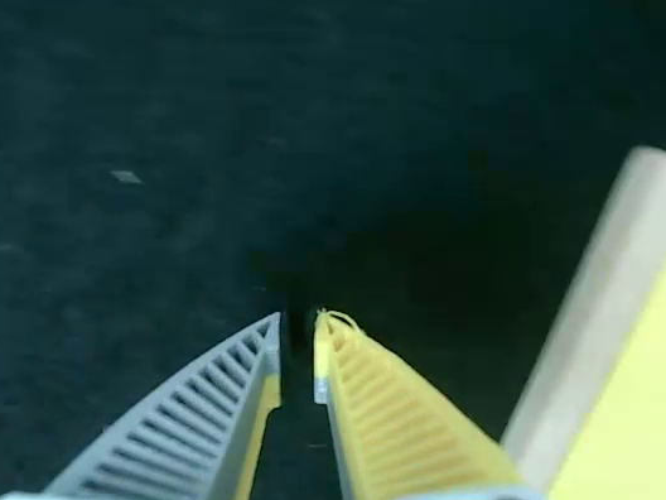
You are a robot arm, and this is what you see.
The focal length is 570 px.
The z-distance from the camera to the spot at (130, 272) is 0.11 metres.
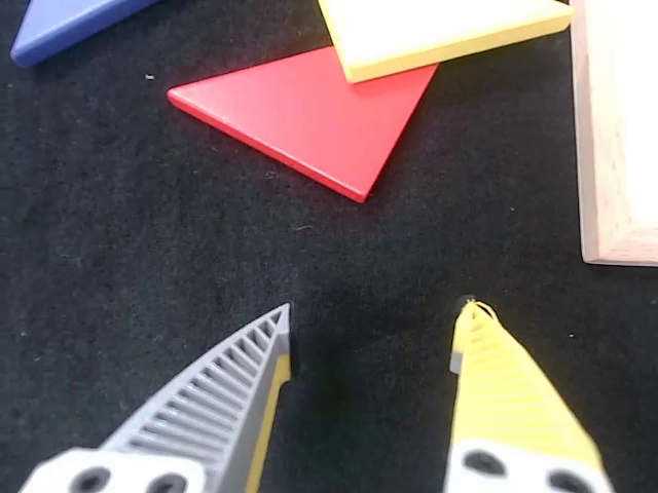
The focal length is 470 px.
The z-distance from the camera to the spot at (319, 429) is 0.13 metres.
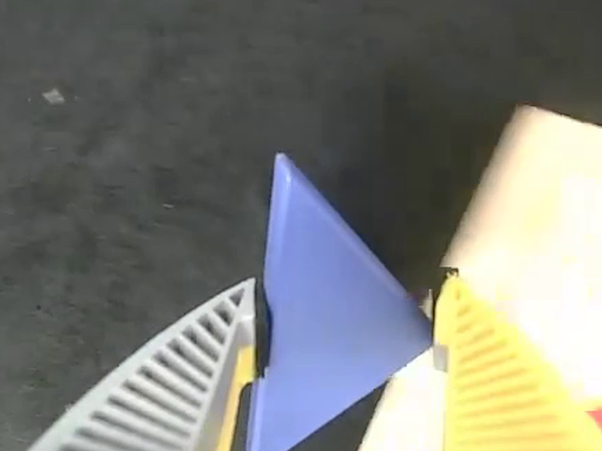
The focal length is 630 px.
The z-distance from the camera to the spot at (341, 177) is 0.14 metres.
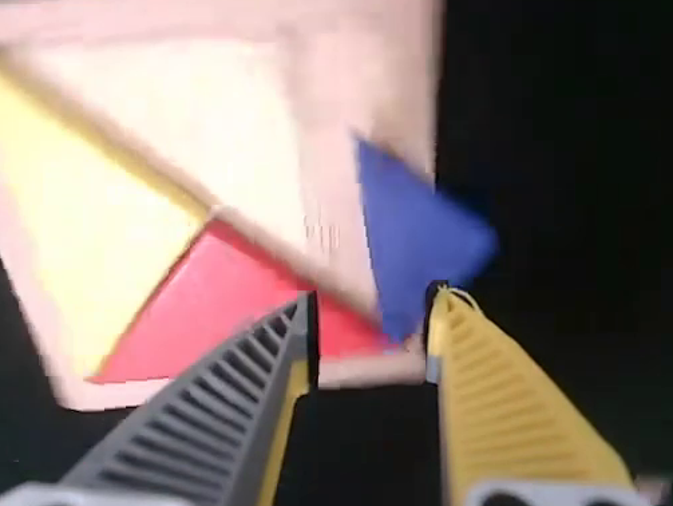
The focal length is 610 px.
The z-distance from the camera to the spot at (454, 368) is 0.11 metres.
